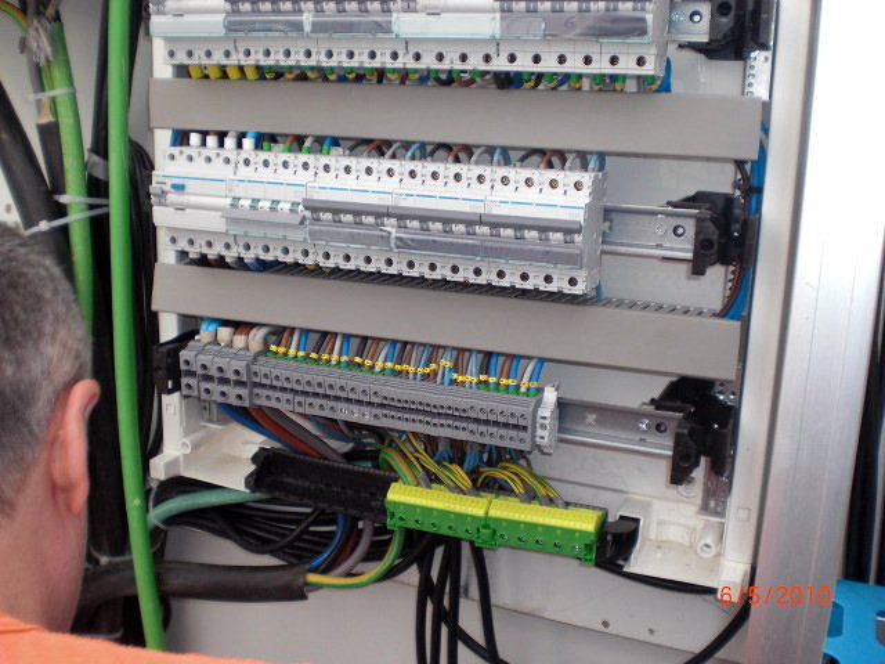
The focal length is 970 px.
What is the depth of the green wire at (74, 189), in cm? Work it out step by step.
Opposite edges: (53, 24), (92, 317)
Actual span ≈ 27.7 cm
Apparent span = sqrt((92 - 53)^2 + (317 - 24)^2) = 296 px
Distance = focal length * actual span / apparent span = 970 * 27.7 / 296 = 90.8 cm
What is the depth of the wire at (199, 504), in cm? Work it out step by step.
Opposite edges: (149, 528), (268, 496)
Actual span ≈ 11.4 cm
Apparent span = sqrt((268 - 149)^2 + (528 - 496)^2) = 123 px
Distance = focal length * actual span / apparent span = 970 * 11.4 / 123 = 89.9 cm
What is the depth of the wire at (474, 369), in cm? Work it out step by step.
Opposite edges: (474, 350), (472, 388)
Actual span ≈ 2.9 cm
Apparent span = sqrt((474 - 472)^2 + (388 - 350)^2) = 38 px
Distance = focal length * actual span / apparent span = 970 * 2.9 / 38 = 74.0 cm
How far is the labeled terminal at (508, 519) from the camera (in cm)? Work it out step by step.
Opposite edges: (384, 504), (599, 537)
Actual span ≈ 17.0 cm
Apparent span = sqrt((599 - 384)^2 + (537 - 504)^2) = 218 px
Distance = focal length * actual span / apparent span = 970 * 17.0 / 218 = 75.6 cm
